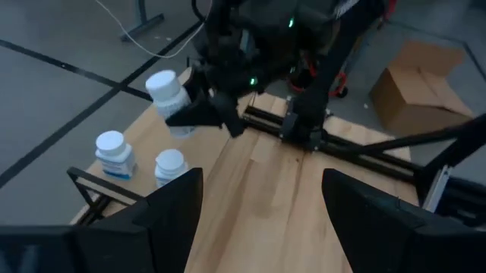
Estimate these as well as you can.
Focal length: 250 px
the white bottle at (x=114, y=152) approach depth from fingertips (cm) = 24.4
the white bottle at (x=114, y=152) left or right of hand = left
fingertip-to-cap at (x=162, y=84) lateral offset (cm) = left 11.6
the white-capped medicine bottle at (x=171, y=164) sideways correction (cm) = left 11.9
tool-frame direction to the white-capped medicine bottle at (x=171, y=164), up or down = down
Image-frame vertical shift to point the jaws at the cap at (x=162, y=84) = up
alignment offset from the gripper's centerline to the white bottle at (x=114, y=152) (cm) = left 20.9, down 9.1
